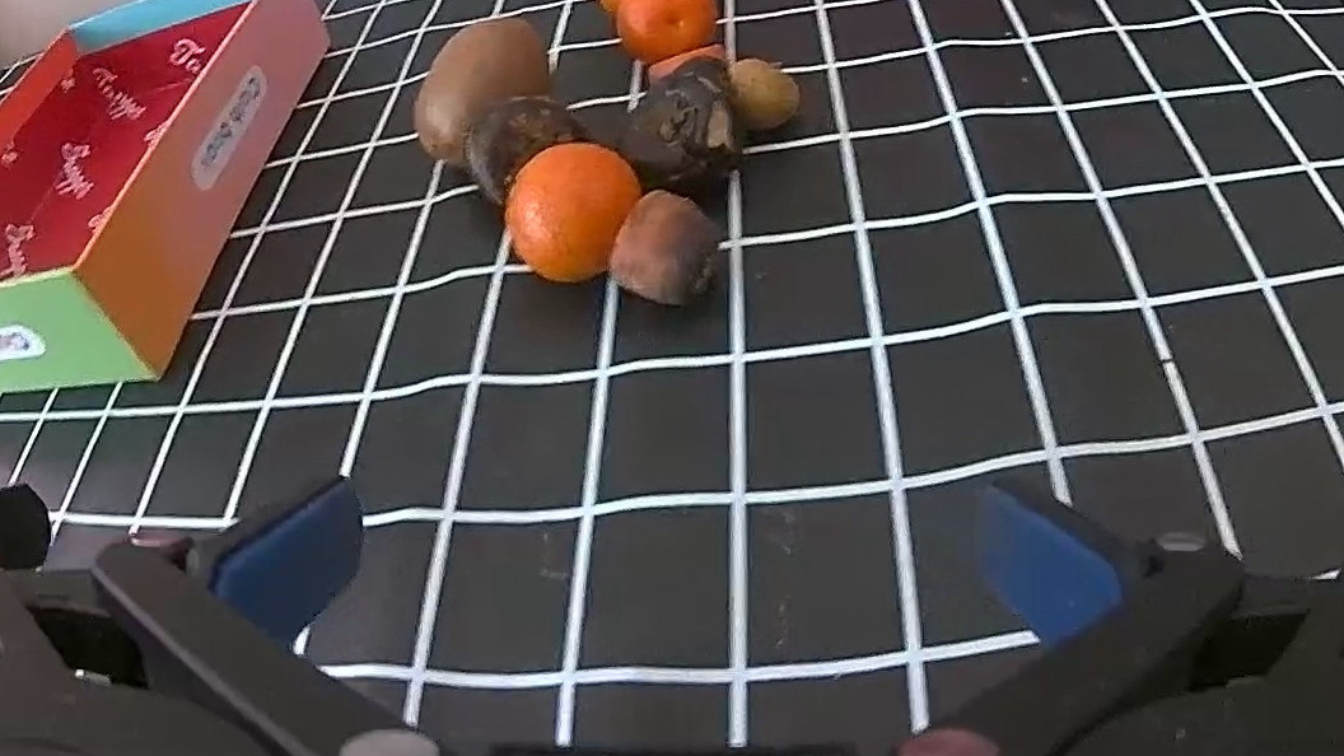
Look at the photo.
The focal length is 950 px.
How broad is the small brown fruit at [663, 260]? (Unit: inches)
It's about 1.2in across.
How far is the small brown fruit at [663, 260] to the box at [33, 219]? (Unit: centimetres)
36.9cm or so.
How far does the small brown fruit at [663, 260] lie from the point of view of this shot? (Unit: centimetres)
It's 26.7cm away.
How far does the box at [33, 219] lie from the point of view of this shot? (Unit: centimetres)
41.9cm, roughly.
